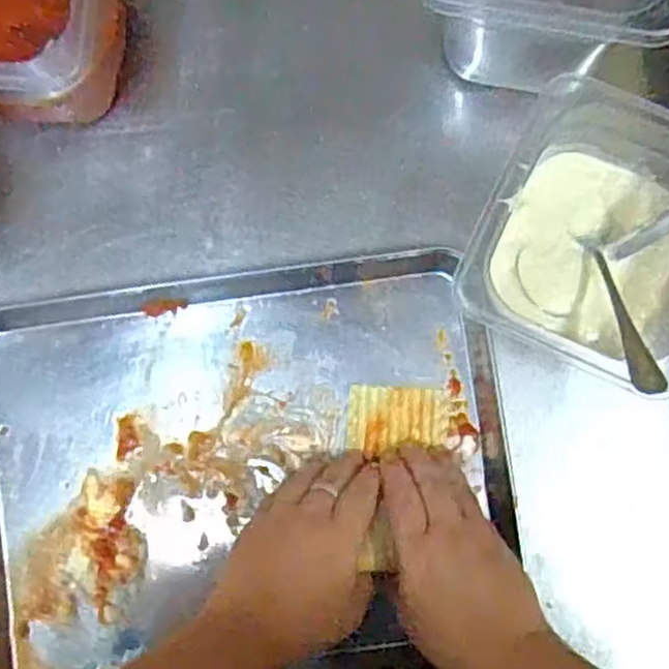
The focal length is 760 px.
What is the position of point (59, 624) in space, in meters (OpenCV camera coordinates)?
(-0.207, 0.217, 0.556)

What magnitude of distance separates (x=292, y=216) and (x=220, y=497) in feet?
0.739

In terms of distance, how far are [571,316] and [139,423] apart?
1.076ft

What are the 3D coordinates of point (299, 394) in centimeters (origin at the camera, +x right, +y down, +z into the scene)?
(-2.7, 4.6, 57.9)

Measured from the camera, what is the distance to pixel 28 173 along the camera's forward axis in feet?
1.944

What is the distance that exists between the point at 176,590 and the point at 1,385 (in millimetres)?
207

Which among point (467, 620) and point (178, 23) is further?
point (178, 23)

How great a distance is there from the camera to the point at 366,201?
0.596m

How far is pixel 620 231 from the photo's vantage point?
549 millimetres

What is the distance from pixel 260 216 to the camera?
59.9 centimetres

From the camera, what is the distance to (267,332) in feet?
1.921

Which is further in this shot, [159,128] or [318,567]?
[159,128]

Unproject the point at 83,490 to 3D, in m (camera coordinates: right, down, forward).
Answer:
(-0.192, 0.119, 0.570)

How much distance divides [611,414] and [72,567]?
16.74 inches

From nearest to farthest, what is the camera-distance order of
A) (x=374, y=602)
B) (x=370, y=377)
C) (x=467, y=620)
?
(x=467, y=620) → (x=374, y=602) → (x=370, y=377)

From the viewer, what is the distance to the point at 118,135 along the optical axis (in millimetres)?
598

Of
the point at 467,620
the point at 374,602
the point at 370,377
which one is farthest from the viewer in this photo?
the point at 370,377

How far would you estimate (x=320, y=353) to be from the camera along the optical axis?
58.4cm

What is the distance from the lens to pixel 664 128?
0.514 metres

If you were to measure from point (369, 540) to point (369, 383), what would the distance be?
0.122m

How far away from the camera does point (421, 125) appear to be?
0.595 meters

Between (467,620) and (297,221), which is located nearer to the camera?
(467,620)

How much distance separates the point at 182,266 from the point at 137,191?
6.9cm
